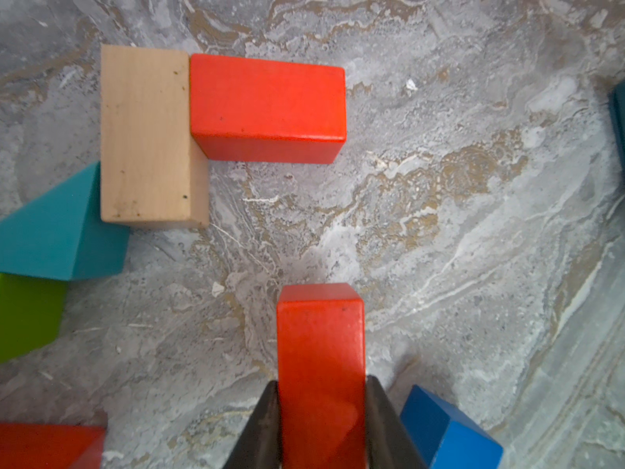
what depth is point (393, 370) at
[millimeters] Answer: 132 millimetres.
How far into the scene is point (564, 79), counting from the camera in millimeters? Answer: 156 millimetres.
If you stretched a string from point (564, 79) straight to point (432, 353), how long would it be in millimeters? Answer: 174 millimetres.
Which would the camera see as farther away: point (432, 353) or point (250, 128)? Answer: Point (432, 353).
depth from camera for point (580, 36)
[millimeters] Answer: 159 millimetres.
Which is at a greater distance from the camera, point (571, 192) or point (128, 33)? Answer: Point (571, 192).
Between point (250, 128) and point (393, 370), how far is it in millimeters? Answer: 125 millimetres.
